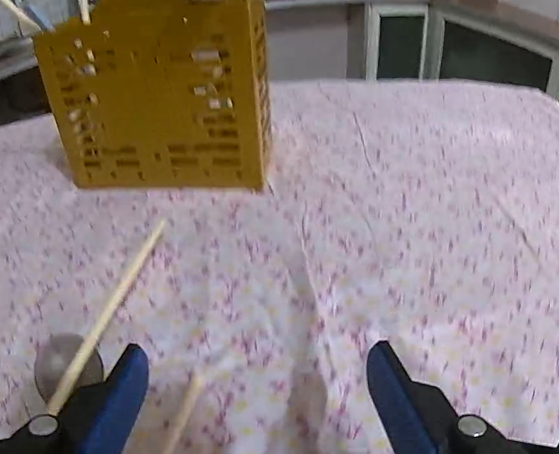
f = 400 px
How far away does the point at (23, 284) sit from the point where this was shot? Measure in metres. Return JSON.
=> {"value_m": 0.206}
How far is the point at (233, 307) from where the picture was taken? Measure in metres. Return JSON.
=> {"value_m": 0.194}
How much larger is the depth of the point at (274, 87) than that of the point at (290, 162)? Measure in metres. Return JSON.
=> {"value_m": 0.118}
